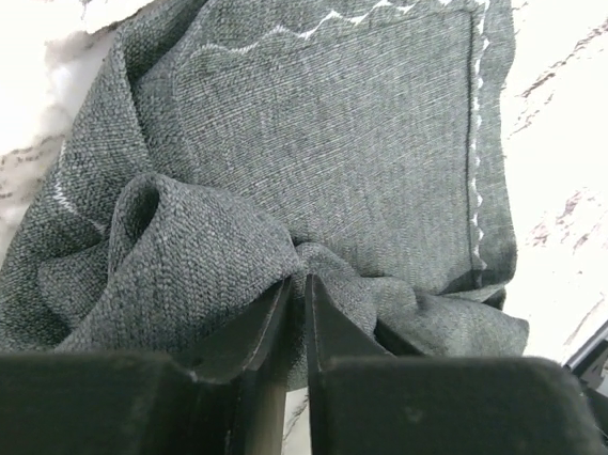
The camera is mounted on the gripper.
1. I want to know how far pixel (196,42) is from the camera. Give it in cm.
Measured from the camera, pixel (196,42) is 11.4 cm away.
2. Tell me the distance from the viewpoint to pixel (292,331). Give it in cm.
From the lens, pixel (292,331) is about 12.2 cm away.
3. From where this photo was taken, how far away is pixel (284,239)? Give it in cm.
The distance from the camera to pixel (284,239) is 13.4 cm.
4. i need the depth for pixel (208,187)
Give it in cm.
The z-distance from the camera to pixel (208,187) is 12.6 cm.
